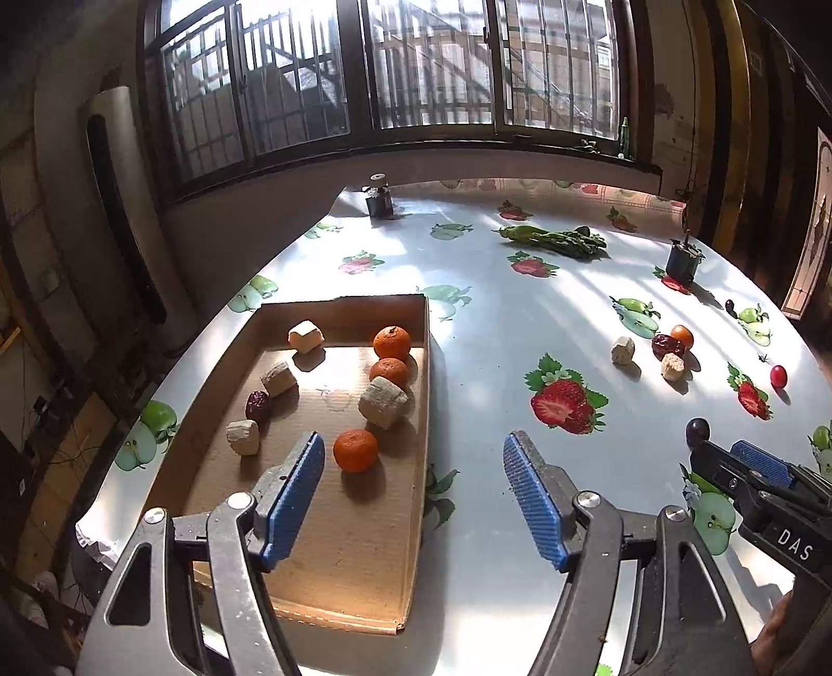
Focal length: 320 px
Q1. how far and which way, in camera directions (left/right, up/down, forward/back), is the dark purple fruit at 258,407 from the cardboard tray at 348,573?
a: 9.4 centimeters to the right, 9.1 centimeters down, 8.9 centimeters forward
b: 9.4 centimeters to the right, 9.1 centimeters up, 8.9 centimeters forward
c: 9.4 centimeters to the left, 9.1 centimeters up, 8.9 centimeters forward
d: 9.4 centimeters to the left, 9.1 centimeters down, 8.9 centimeters forward
A1. c

Q2. If the robot picked up the pale chunk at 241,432, would it need to carry it left or right to reach the beige crumbly block at 382,402?
a: left
b: right
A2. b

Q3. Fingers open to 2 centimeters. Is the beige crumbly block at 382,402 narrow enough for them?
a: No
b: Yes
A3. a

